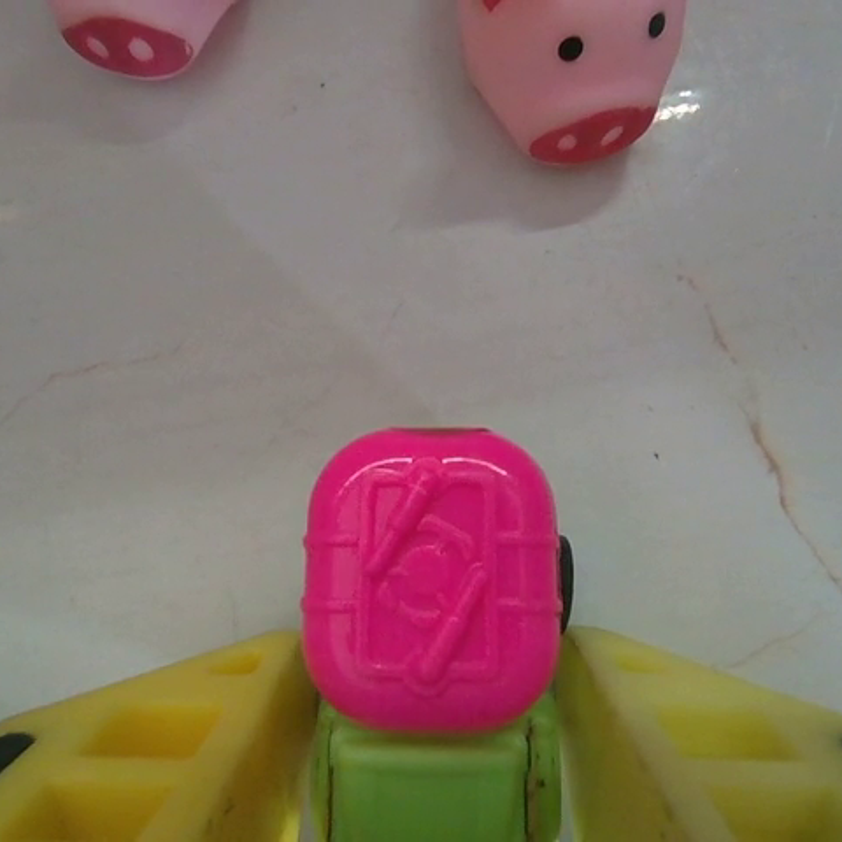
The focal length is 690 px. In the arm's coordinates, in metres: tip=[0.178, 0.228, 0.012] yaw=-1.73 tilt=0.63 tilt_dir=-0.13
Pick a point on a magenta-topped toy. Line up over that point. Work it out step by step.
Magenta-topped toy: pixel (434, 569)
Spot straight below the gripper: (439, 667)
Error right in the picture ≈ 0.000 m
Error up in the picture ≈ 0.014 m
Picture right, in the arm's axes = (cos(yaw), sin(yaw)) = (cos(-1.73), sin(-1.73)) = (-0.159, -0.987)
Picture up, in the arm's axes = (-sin(yaw), cos(yaw)) = (0.987, -0.159)
Move = error right · picture right + error up · picture up = 0.000 · (-0.159, -0.987) + 0.014 · (0.987, -0.159) = (0.014, -0.002) m
Target = tip + move = (0.178, 0.228) + (0.014, -0.002) = (0.192, 0.226) m
Length of the move = √(0.014² + (-0.002)²) = 0.014 m
Lined up before moving (within 0.02 m)? 0.014 < 0.02, so yes
